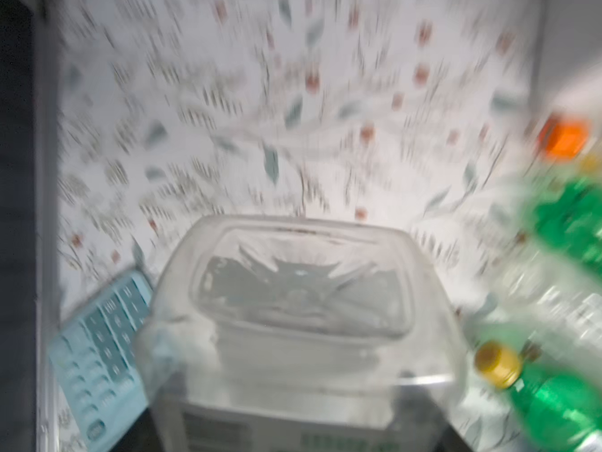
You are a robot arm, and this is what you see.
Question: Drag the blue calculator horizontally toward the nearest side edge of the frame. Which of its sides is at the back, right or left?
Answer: Right

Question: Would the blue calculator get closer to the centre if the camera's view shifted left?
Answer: Yes

